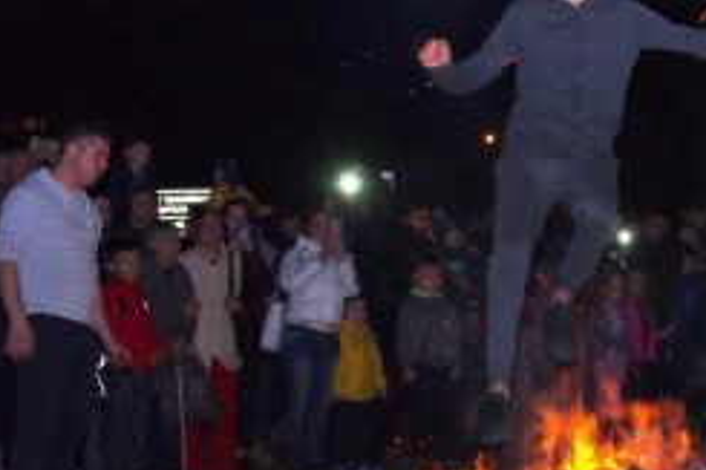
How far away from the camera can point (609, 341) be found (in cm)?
1418

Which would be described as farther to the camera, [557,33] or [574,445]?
[574,445]

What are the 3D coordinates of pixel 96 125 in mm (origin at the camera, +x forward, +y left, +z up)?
(9186, 1497, 643)

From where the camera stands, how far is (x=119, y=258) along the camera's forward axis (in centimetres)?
1168

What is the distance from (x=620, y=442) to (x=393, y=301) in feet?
17.6

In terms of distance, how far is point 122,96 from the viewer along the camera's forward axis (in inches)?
1058

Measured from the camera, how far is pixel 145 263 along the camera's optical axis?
12.2m

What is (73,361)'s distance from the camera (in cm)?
890

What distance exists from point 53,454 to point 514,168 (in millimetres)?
3402

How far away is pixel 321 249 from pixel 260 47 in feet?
57.2

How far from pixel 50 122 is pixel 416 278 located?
13.7m

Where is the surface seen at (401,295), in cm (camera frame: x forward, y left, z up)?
(1455, -46, -57)

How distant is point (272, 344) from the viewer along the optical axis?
1244cm

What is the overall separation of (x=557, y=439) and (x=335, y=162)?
2138cm

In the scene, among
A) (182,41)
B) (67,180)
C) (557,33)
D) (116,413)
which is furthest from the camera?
(182,41)

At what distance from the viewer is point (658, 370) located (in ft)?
48.5

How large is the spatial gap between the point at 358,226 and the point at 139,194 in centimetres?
313

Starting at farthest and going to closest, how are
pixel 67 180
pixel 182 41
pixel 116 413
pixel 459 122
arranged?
pixel 459 122
pixel 182 41
pixel 116 413
pixel 67 180

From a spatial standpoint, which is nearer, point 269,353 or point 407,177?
point 269,353

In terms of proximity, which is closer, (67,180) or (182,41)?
(67,180)

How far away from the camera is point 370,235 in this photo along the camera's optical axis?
1508cm

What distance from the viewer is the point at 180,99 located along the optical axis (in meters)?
28.2

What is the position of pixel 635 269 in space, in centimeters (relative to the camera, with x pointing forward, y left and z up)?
(1513, -279, -34)
